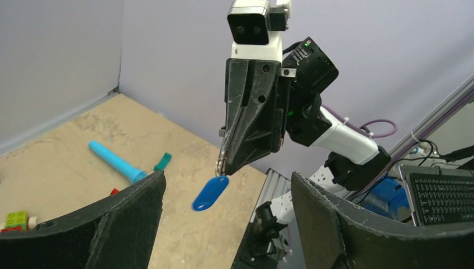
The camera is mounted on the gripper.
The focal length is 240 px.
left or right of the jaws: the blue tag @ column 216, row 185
left
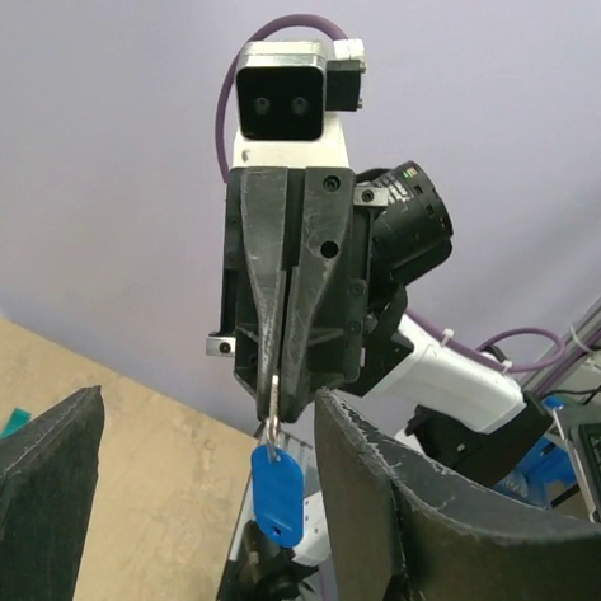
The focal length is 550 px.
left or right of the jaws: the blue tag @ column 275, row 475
right
